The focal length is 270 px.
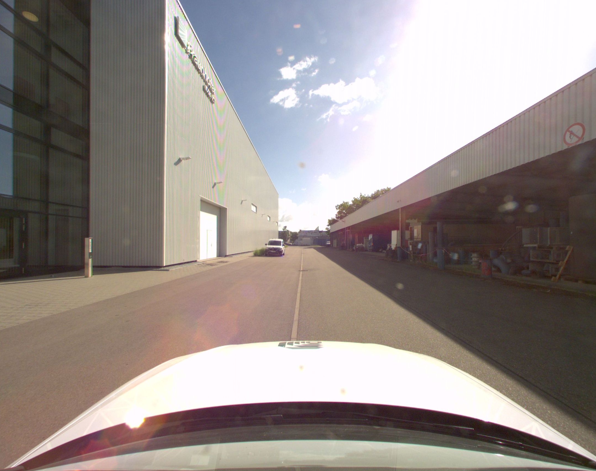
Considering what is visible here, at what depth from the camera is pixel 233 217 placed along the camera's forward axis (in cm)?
2637

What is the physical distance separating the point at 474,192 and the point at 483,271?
1321cm

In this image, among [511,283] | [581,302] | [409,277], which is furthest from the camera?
[409,277]

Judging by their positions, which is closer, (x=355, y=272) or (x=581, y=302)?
(x=581, y=302)

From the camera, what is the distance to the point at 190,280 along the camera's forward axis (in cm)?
1001

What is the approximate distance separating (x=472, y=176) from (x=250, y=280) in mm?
10441

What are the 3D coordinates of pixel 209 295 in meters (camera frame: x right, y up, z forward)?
(-2.43, -1.64, 7.26)

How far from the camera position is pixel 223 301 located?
667cm

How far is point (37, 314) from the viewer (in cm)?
509

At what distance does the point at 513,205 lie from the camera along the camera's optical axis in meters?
24.0

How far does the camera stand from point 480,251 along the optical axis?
51.3 ft

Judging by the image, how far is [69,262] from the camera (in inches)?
523

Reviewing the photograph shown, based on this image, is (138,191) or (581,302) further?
(138,191)

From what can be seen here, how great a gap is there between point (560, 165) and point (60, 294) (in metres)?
20.3

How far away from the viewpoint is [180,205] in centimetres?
1510

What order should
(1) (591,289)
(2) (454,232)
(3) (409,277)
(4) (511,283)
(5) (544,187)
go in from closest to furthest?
(1) (591,289), (4) (511,283), (3) (409,277), (5) (544,187), (2) (454,232)

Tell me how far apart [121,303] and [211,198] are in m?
14.9

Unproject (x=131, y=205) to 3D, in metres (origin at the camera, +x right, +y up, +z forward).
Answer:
(-8.31, 1.46, 13.28)

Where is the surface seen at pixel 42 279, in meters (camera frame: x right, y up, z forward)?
(-9.51, -1.62, 9.83)

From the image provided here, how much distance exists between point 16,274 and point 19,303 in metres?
7.98

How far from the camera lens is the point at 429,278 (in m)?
10.1

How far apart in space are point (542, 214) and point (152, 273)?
3154 cm

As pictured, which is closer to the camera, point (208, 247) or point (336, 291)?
point (336, 291)
